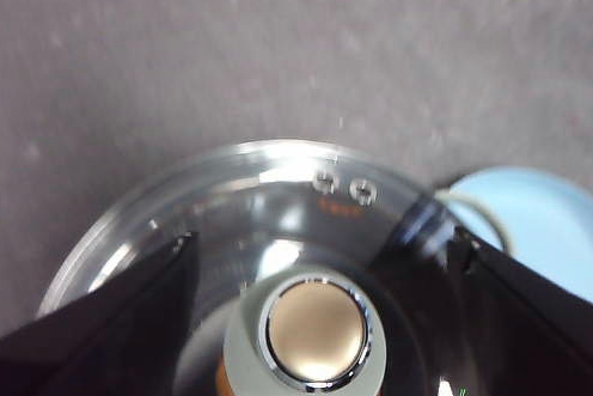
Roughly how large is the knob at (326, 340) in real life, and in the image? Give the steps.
True size ≈ 3.8 cm
Edge pixels: (276, 301), (355, 362)
Size in the image = √((355 − 276)² + (362 − 301)²) = 100 px
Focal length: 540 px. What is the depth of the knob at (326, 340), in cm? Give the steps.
Distance = focal length × true size / size in the image = 540 × 3.8 / 100 = 20.5 cm
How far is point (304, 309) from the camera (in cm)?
21.6
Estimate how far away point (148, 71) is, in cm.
50.7
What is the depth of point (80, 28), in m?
0.524
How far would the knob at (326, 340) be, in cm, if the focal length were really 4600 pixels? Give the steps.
Distance = focal length × true size / size in the image = 4600 × 3.8 / 100 = 174.8 cm
